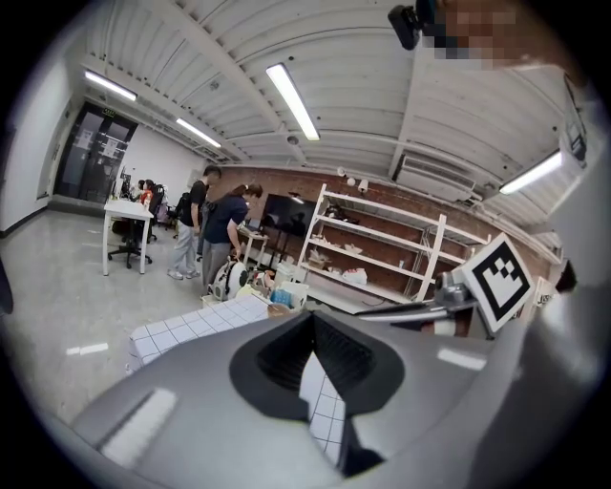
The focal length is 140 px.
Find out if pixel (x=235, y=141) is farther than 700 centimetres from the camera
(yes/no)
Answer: No.
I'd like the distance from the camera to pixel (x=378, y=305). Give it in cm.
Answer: 249
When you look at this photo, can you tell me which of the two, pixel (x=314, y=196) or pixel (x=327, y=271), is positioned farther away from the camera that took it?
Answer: pixel (x=314, y=196)
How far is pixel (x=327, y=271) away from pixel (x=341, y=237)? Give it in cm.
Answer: 85
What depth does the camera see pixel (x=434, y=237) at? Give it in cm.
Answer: 219
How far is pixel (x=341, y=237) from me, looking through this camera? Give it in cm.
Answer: 280
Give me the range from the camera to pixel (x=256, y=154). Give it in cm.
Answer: 364
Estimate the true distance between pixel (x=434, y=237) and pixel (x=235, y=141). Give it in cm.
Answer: 512
